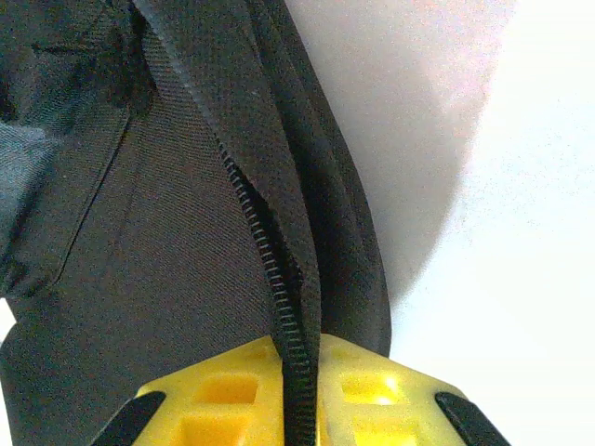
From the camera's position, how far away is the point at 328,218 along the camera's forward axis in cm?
11.5

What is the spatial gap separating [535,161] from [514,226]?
0.020m

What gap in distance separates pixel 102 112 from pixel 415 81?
0.144 m

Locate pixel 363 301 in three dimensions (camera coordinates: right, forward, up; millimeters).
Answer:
(21, 115, -25)

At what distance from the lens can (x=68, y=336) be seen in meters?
0.222

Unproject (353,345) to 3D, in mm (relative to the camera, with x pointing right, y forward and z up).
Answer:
(13, 83, -28)

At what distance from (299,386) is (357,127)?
9.0cm

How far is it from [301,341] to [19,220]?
222mm

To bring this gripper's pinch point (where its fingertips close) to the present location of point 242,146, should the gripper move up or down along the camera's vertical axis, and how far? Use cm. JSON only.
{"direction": "up", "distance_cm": 5.1}

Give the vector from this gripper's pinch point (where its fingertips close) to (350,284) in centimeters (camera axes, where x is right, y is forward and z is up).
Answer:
(1.6, 2.1, 1.4)

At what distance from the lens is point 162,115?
0.531 feet

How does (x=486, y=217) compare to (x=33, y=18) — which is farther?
(x=33, y=18)

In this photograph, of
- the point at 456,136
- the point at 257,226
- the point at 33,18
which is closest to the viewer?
the point at 257,226

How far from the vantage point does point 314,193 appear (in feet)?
0.376

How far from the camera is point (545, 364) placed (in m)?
0.116

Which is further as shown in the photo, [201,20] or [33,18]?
[33,18]

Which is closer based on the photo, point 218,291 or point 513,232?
point 513,232

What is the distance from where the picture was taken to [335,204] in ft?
0.375

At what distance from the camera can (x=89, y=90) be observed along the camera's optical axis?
17.2 centimetres

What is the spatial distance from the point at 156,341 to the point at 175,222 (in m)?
0.066

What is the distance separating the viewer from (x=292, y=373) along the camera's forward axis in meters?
0.077

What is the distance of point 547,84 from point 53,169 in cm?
22.6

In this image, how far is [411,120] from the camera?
12.0 centimetres

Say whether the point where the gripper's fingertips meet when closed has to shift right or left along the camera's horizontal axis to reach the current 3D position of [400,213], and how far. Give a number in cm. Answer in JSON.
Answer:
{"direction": "right", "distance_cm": 3.6}

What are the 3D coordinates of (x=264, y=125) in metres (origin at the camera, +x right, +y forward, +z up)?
(-0.007, 0.085, 0.023)

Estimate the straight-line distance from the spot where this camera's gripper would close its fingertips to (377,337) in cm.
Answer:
4.1

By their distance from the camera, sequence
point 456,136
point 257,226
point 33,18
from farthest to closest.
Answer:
point 33,18 > point 456,136 > point 257,226
